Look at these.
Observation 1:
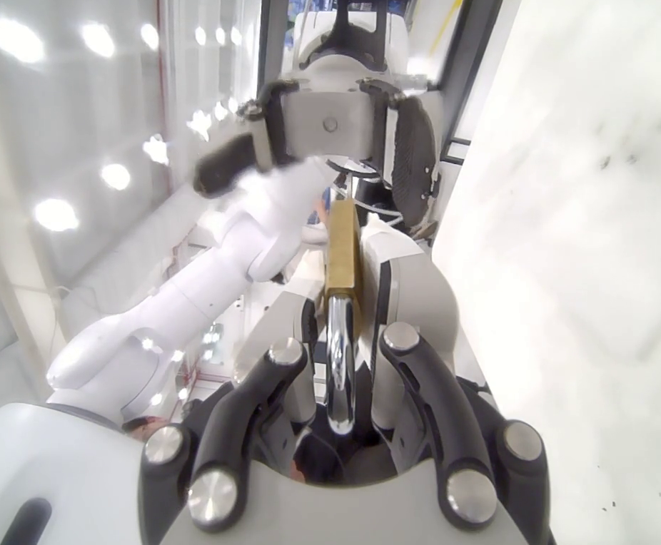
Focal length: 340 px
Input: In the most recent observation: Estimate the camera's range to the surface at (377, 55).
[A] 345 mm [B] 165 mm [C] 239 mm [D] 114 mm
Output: C
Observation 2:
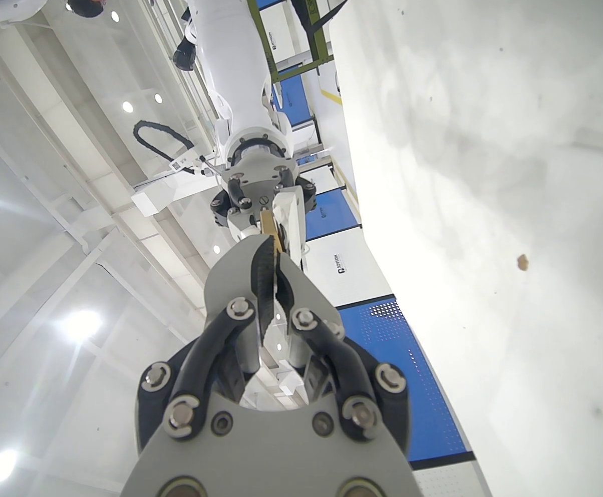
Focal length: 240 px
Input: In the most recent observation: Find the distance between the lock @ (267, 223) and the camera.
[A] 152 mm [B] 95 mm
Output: A
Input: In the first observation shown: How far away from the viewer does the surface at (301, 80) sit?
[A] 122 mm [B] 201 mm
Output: B
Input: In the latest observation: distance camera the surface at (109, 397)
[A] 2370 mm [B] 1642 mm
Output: A
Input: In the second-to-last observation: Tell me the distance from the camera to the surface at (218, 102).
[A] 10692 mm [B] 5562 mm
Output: B
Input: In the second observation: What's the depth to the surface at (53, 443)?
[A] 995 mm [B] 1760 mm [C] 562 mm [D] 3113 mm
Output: B
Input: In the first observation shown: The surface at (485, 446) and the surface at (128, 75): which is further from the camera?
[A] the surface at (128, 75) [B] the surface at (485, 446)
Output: A
